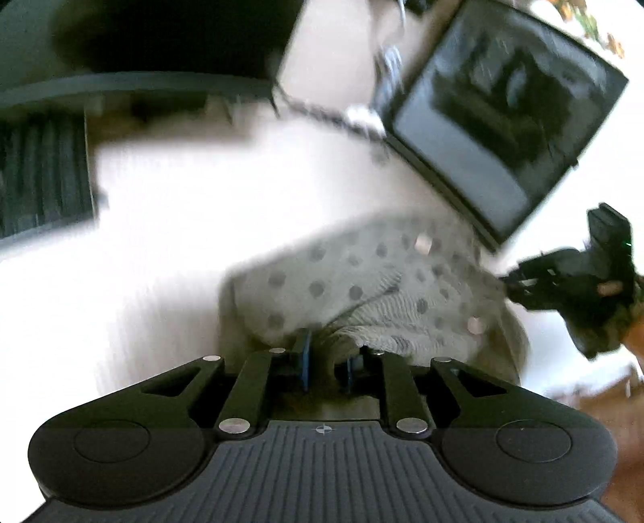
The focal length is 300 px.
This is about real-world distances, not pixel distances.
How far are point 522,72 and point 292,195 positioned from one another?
1.446 ft

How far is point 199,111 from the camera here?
1.257 feet

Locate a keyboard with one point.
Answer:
(40,177)

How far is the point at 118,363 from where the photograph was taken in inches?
6.18

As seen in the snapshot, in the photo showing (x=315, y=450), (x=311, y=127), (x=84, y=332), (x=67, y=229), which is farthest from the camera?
(x=311, y=127)

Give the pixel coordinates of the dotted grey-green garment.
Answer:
(362, 290)

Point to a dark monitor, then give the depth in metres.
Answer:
[503, 117], 0.396 metres

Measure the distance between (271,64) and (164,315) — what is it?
24.8 cm

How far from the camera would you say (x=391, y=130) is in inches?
22.76

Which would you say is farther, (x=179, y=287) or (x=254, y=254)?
(x=254, y=254)

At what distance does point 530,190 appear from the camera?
1.256 feet

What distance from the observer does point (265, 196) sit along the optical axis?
32.8cm

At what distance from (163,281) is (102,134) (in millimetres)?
247

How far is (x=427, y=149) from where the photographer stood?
52.7cm

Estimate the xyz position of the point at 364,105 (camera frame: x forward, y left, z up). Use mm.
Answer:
(598, -95, 362)

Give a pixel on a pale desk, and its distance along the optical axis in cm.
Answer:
(169, 225), 24.6 cm

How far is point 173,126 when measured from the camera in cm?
34.9

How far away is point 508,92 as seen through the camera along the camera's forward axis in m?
0.374

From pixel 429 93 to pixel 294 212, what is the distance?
0.400 metres

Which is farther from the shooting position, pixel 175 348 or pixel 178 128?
pixel 178 128

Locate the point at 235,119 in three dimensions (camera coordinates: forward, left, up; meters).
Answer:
(0.422, 0.137, 0.235)
